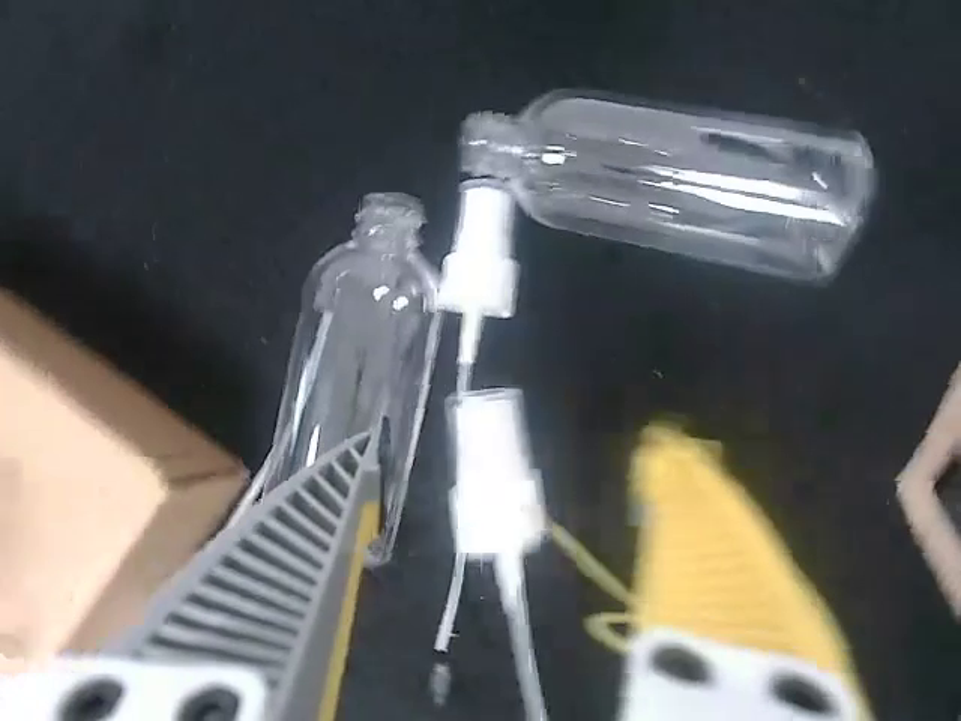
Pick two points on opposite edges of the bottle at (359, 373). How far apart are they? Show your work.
Physical span ~ 5.3 cm
Edges: (290, 359), (427, 387)
Apparent span = sqrt((427 - 290)**2 + (387 - 359)**2) = 140 px
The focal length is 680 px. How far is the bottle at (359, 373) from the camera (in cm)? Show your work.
Distance = focal length * physical span / apparent span = 680 * 5.3 / 140 = 25.7 cm
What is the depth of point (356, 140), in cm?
26.0
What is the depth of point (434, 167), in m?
0.25
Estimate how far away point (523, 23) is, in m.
0.26
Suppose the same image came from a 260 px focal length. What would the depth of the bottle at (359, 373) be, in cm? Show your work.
Distance = focal length * physical span / apparent span = 260 * 5.3 / 140 = 9.8 cm
